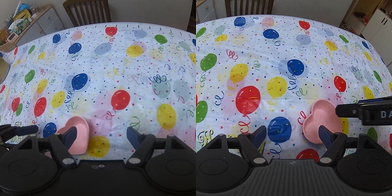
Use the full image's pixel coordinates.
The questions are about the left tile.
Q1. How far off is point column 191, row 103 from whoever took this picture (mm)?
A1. 171 mm

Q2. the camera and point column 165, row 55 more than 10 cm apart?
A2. yes

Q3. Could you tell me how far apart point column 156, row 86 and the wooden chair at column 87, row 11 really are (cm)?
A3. 98.1 cm

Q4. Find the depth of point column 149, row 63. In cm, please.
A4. 23.4 cm

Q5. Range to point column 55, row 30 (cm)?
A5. 86.2 cm

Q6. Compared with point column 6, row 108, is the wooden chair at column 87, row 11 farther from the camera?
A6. yes

